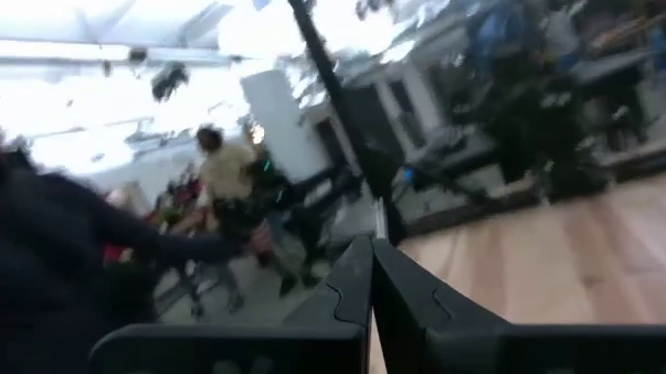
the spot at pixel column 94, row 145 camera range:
384.5 centimetres.
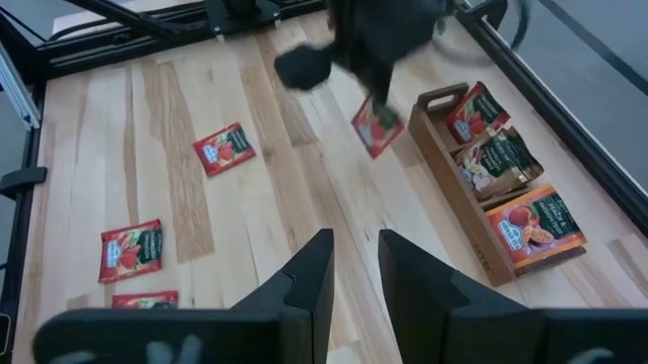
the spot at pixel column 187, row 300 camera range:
37.2 centimetres.
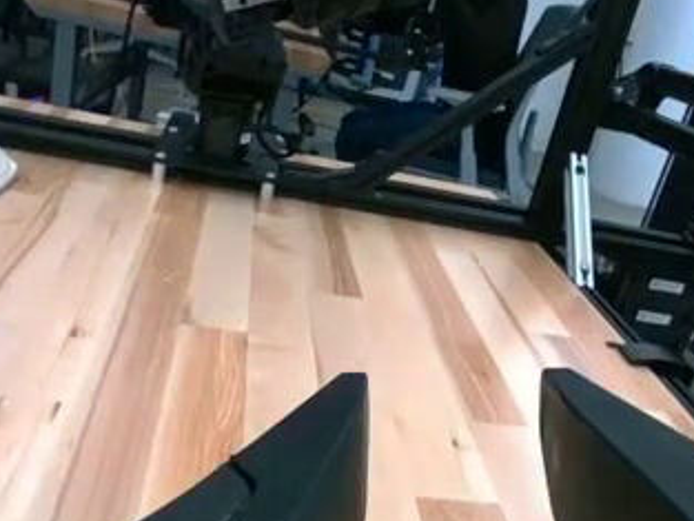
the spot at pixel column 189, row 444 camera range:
36.2 centimetres.
